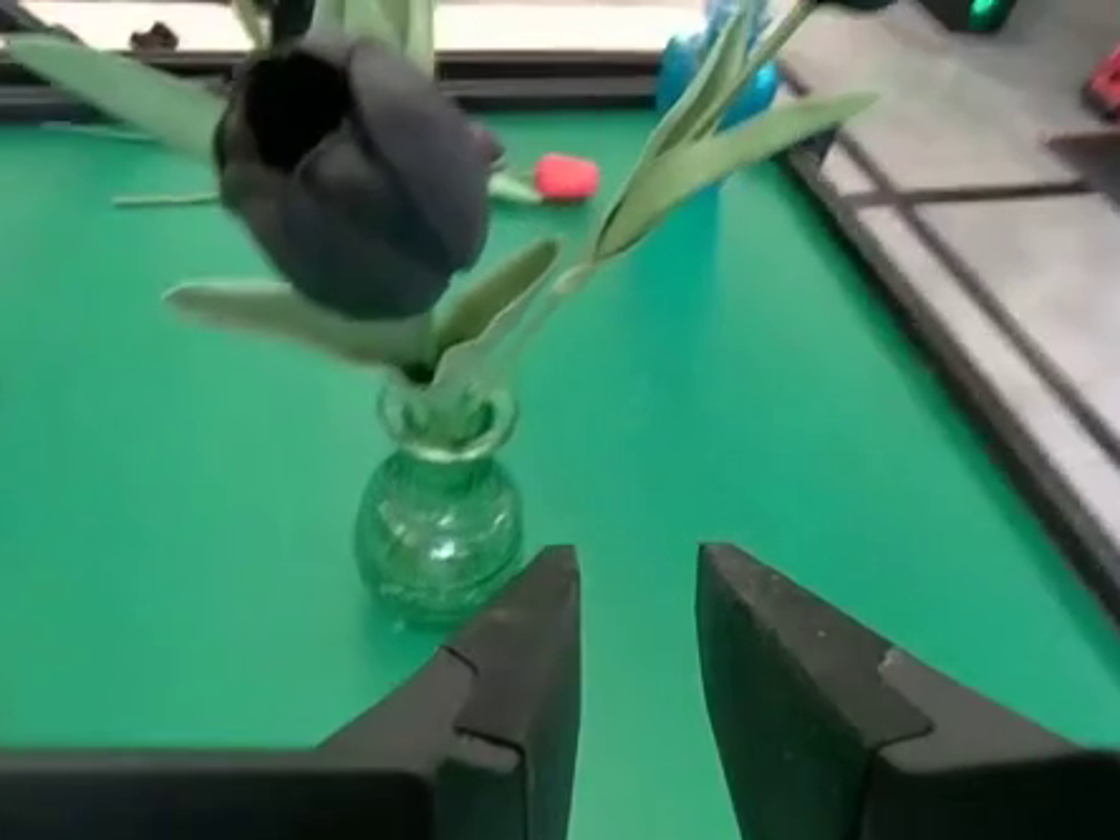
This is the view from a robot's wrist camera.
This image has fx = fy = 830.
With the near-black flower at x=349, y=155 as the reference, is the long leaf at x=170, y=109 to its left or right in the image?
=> Left.
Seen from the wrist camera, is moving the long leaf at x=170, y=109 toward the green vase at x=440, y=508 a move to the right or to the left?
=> Right.
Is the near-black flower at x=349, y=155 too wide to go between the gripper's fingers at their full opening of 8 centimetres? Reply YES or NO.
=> NO.
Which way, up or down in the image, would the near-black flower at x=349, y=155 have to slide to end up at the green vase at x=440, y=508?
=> Down.
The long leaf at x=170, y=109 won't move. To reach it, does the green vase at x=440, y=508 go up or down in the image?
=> Up.
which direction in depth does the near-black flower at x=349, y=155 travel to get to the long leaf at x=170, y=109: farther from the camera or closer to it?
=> Farther.
